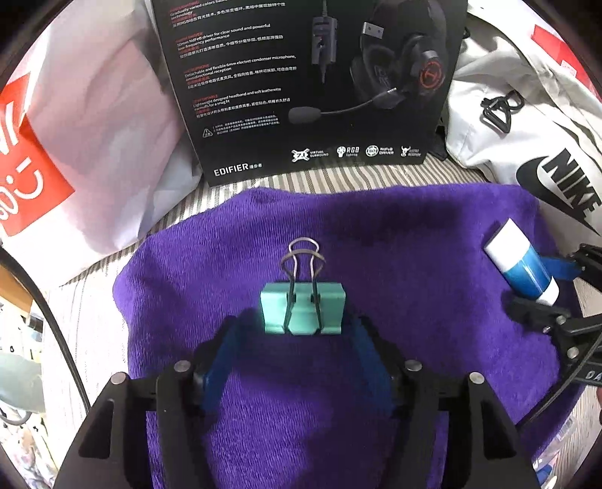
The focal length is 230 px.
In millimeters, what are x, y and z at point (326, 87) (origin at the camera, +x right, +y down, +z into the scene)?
(19, -116, 122)

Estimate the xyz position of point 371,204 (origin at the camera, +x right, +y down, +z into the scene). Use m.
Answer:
(0.043, -0.033, 0.128)

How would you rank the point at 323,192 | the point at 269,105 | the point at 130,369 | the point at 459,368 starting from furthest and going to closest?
the point at 323,192 > the point at 269,105 > the point at 459,368 > the point at 130,369

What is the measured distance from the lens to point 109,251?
13.5 cm

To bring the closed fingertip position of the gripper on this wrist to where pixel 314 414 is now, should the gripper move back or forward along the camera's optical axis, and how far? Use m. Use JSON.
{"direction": "back", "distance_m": 0.029}

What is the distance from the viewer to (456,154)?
18.2cm

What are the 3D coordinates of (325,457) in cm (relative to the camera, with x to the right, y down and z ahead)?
(1.5, 10.4, 8.9)

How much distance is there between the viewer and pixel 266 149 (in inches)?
6.36

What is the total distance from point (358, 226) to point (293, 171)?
86mm

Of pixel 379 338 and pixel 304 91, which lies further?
pixel 304 91

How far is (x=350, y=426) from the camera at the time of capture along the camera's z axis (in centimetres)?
9.7

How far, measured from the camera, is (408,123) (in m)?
0.153

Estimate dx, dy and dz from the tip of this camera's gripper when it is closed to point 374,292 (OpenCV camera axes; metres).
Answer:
(0.046, -0.016, 0.001)

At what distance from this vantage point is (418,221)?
0.458 feet

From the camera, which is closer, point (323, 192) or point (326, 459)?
point (326, 459)

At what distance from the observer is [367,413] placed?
100 mm

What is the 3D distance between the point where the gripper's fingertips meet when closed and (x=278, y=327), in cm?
1.5

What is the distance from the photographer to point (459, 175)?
7.59 inches

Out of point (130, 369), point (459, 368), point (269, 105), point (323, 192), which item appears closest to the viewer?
point (130, 369)

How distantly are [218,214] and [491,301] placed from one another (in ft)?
0.638

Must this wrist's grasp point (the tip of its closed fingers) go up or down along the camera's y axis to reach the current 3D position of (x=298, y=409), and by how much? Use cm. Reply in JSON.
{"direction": "down", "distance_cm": 4.3}

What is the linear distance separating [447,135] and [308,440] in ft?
0.941

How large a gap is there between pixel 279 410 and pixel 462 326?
123mm

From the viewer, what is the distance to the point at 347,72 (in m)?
0.113

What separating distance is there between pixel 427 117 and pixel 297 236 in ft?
0.512

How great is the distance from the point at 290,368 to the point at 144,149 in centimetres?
16.1
